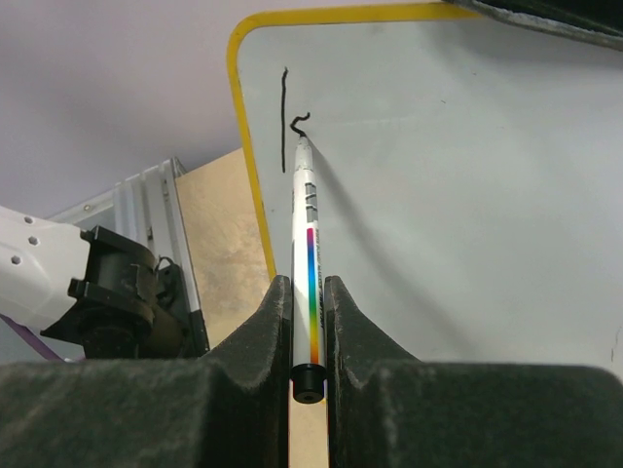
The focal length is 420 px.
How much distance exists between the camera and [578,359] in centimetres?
19.8

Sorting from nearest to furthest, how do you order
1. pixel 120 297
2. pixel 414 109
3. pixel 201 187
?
pixel 414 109, pixel 120 297, pixel 201 187

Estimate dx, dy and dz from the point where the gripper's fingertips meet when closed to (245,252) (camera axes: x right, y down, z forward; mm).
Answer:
(-74, -7, 337)

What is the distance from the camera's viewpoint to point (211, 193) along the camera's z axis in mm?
562

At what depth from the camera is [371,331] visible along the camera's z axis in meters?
0.095

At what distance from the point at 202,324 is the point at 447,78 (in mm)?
356

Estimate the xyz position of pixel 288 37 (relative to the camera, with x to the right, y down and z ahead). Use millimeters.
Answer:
(-11, -91, 197)

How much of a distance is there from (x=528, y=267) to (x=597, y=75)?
0.275 feet

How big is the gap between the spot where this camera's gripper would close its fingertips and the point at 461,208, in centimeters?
9.3

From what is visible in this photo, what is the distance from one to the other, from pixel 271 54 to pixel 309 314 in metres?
0.139

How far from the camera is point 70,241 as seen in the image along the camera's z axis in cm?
30.8

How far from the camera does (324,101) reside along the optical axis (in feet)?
0.670

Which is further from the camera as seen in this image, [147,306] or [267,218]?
[147,306]

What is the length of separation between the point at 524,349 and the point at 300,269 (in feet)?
0.449

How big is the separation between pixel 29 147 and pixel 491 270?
571 mm

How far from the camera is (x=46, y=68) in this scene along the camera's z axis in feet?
1.570

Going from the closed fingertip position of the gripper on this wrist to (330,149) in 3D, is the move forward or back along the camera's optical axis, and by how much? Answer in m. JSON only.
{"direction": "forward", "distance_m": 0.068}

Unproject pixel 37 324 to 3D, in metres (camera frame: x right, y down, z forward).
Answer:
(-0.195, 0.064, 0.299)

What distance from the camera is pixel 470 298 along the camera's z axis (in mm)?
215

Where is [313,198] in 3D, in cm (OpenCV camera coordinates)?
(0.1, -1.5, 17.6)

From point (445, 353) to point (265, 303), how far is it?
6.47 inches

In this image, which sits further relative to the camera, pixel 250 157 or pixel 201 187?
pixel 201 187

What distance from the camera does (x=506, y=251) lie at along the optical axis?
0.192m

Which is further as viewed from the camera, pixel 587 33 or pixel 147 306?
pixel 147 306

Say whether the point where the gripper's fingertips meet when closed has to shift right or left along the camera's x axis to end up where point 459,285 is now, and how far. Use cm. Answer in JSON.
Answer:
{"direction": "right", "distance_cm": 7.6}

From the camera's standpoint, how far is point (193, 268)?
0.493 metres

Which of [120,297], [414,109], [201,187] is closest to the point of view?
[414,109]
